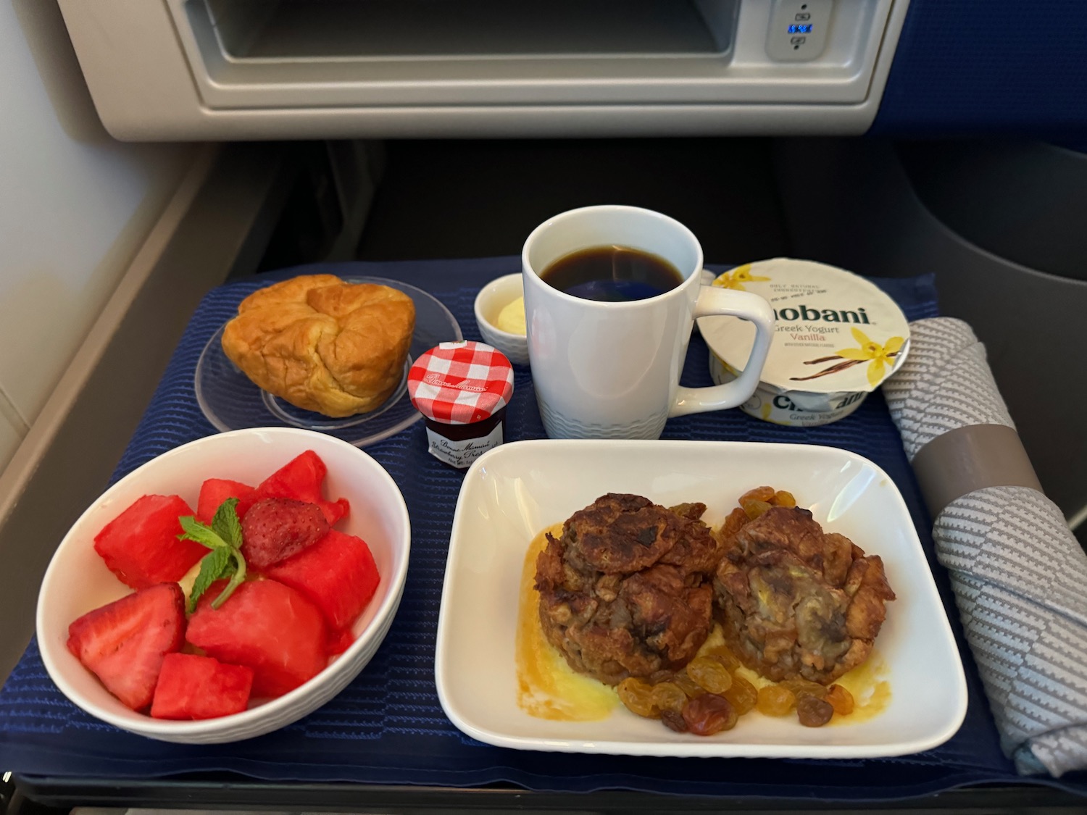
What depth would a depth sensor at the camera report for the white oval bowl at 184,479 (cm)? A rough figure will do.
Approximately 39 centimeters.

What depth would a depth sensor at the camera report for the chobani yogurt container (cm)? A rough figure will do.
Approximately 45 centimeters.

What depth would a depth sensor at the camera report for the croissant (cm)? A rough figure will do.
Approximately 44 centimeters.

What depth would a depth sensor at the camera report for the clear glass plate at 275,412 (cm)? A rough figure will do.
Approximately 46 centimeters.

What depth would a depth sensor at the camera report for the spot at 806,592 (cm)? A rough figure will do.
Approximately 35 centimeters.

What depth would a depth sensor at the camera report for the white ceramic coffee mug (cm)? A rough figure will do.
Approximately 38 centimeters.

